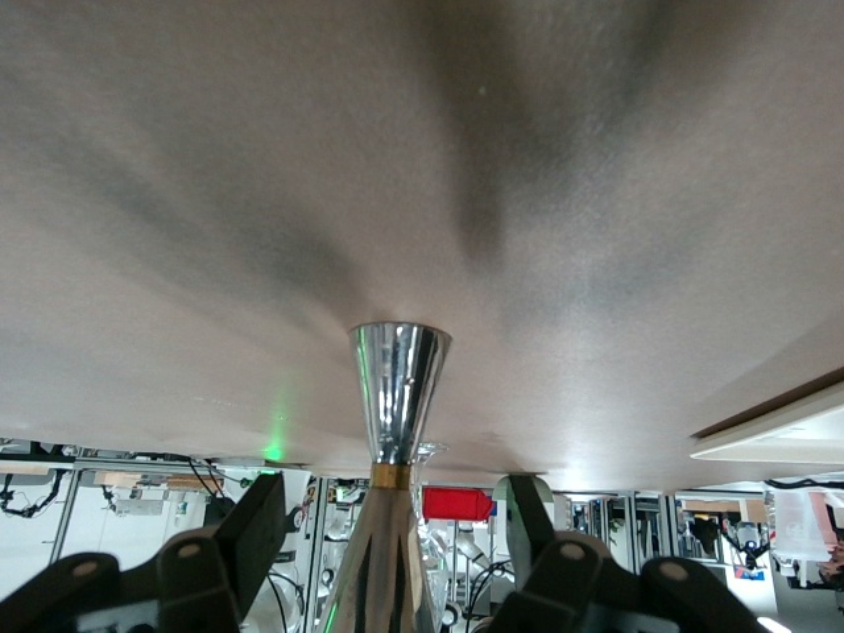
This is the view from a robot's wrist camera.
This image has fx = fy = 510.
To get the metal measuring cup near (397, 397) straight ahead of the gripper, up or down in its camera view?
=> Up.
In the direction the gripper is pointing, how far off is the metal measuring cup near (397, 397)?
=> 2.2 centimeters.
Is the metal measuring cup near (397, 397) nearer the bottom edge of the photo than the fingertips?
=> No.
